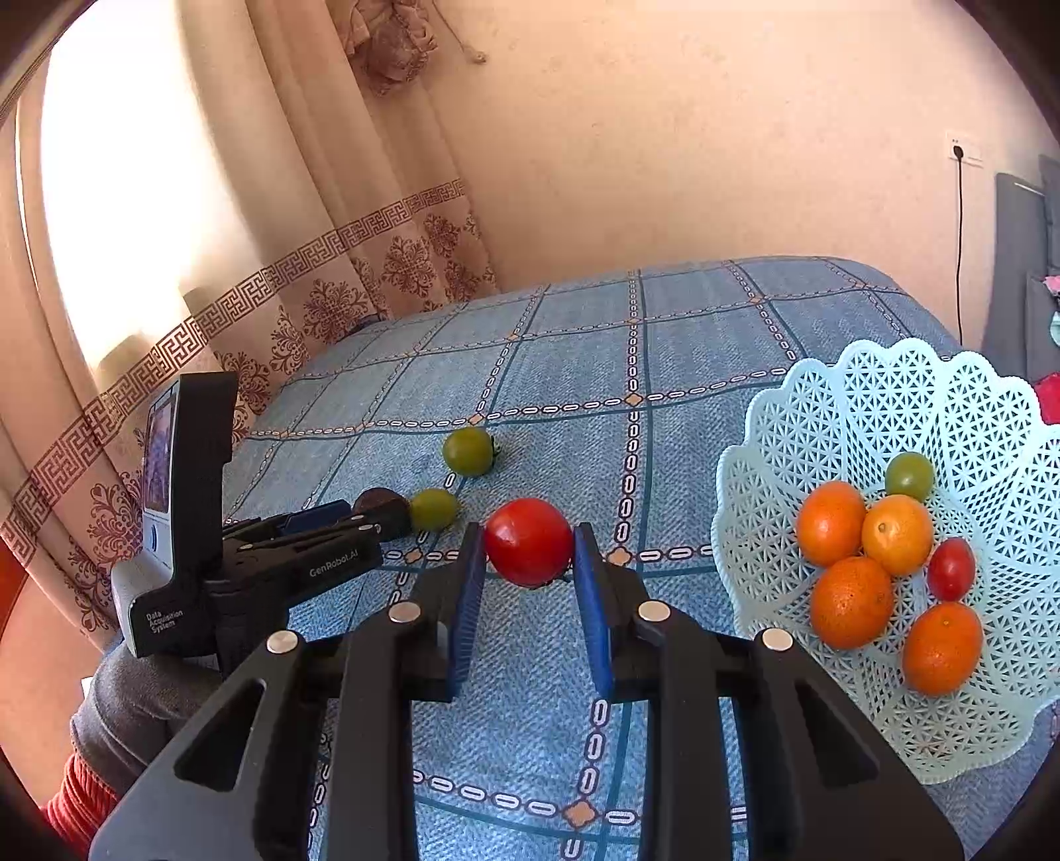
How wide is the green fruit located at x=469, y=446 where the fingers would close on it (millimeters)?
35 millimeters

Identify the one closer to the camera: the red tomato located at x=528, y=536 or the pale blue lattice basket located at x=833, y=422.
The red tomato

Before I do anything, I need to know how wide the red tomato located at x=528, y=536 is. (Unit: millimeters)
25 millimeters

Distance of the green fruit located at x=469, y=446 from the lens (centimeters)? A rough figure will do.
27 centimeters

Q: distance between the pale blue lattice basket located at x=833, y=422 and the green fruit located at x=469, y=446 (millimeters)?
227 millimeters

